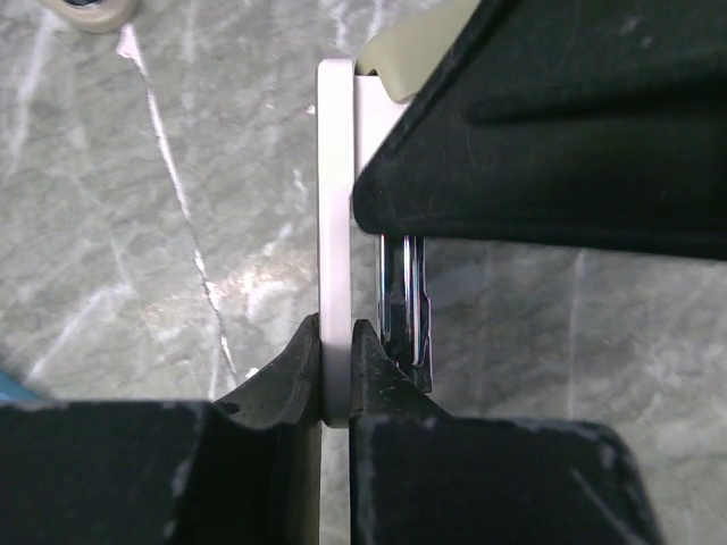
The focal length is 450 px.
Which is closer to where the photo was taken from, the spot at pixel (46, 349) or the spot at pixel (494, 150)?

the spot at pixel (494, 150)

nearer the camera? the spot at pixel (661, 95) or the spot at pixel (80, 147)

the spot at pixel (661, 95)

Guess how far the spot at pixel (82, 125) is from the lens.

203 mm

